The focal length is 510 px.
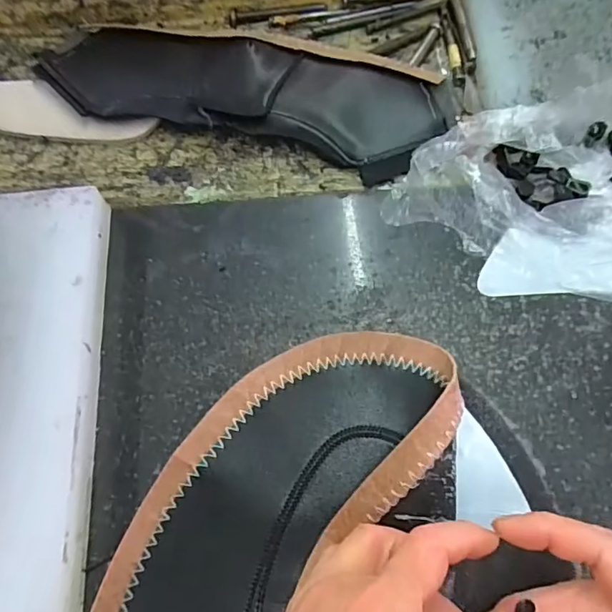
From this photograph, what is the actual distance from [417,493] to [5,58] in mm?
479

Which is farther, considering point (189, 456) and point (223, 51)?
point (223, 51)

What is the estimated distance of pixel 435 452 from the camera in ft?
0.74

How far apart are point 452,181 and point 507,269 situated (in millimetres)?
65

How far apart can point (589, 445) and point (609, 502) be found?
0.03 metres

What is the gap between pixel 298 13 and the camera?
0.44 metres

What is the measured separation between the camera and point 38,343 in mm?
273

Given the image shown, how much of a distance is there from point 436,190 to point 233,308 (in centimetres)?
14.8

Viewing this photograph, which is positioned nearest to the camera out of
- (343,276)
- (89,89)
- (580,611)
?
(580,611)

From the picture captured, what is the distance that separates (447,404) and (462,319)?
81 mm

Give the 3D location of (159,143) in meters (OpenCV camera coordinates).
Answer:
(-0.115, -0.127, 0.396)

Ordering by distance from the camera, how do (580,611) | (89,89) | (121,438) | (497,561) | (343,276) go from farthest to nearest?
1. (89,89)
2. (343,276)
3. (121,438)
4. (497,561)
5. (580,611)

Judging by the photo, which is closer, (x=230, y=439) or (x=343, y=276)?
(x=230, y=439)

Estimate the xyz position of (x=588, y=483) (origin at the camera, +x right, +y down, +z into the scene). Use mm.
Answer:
(143, 90, 258)

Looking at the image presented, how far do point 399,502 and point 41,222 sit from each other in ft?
0.83

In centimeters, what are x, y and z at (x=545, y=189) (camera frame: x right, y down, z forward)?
(15.3, -7.4, 32.3)

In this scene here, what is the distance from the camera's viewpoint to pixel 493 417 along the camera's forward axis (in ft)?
0.85

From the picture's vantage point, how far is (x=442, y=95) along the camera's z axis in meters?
0.38

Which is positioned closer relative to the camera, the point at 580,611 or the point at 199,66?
the point at 580,611

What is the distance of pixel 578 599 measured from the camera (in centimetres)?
20.0

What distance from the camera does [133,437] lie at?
0.28 m

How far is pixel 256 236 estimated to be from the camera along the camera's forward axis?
32.5 cm

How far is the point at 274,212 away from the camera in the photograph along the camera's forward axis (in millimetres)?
331
